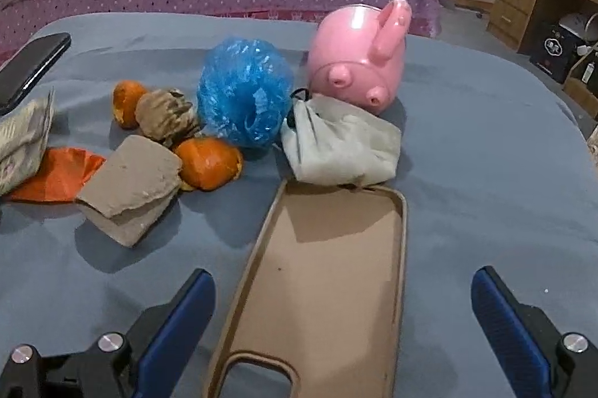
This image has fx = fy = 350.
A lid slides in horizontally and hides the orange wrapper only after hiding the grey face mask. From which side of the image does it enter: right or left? right
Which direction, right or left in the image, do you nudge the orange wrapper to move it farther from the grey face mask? left
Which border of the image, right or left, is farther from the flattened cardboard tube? right
